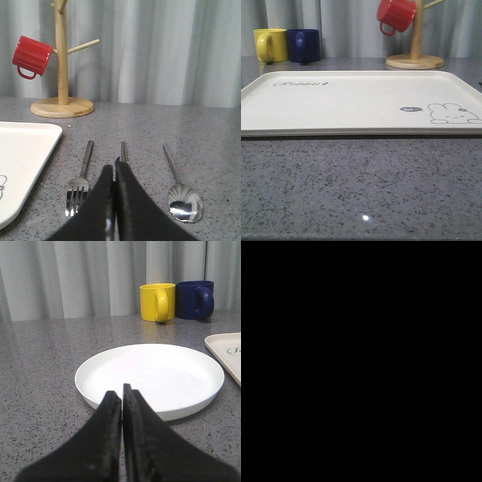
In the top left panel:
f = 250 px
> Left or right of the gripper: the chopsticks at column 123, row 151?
right
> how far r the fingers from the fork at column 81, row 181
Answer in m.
around 0.186 metres
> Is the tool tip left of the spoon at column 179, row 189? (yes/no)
yes
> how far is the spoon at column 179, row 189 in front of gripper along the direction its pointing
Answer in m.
around 0.154 metres
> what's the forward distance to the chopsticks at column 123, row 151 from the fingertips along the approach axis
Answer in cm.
around 25.1 centimetres
